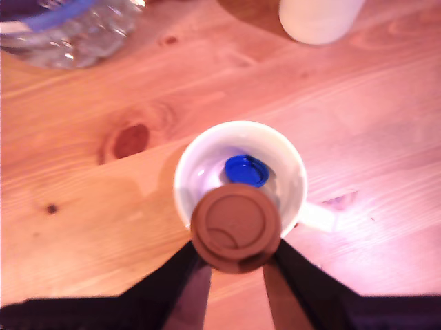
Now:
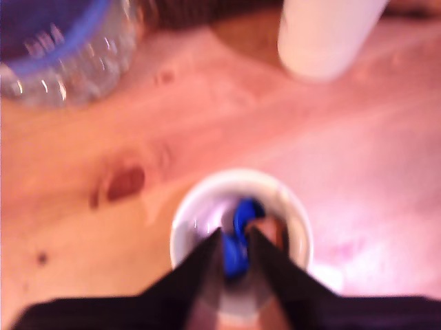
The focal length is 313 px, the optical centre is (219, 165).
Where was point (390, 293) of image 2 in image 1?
[378, 242]
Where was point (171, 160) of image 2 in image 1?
[175, 120]
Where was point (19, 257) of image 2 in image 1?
[29, 209]
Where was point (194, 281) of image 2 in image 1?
on the gripper
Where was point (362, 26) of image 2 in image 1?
out of view
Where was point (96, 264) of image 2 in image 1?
[104, 215]
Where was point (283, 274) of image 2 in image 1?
on the gripper
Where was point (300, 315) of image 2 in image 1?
on the gripper
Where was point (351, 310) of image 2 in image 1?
on the gripper
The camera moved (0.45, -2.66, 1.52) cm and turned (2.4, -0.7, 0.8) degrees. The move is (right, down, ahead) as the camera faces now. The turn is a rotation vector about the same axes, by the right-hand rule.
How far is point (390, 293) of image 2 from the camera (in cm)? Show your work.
In image 1: (378, 242)
Lens distortion: small
Without the rotation = (378, 242) rotated by (-2.4, 0.7, -0.8) degrees = (386, 254)
Parallax in y = 254 - 293 = -39 px
Pixels from centre = 254 - 165 = 89 px
Depth = (focal length * move down - pixels from centre * move ahead) / parallax = (313 * (-2.66) - 89 * 1.52) / (-39) = (-832.58 - 135.28) / (-39) = -967.86 / (-39) = 24.8 cm
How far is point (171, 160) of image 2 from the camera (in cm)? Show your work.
In image 1: (175, 120)
Lens distortion: small
Without the rotation = (175, 120) rotated by (-2.4, 0.7, -0.8) degrees = (179, 134)
Parallax in y = 134 - 160 = -26 px
Pixels from centre = 134 - 165 = -31 px
Depth = (focal length * move down - pixels from centre * move ahead) / parallax = (313 * (-2.66) - (-31) * 1.52) / (-26) = (-832.58 - (-47.12)) / (-26) = -785.46 / (-26) = 30.2 cm
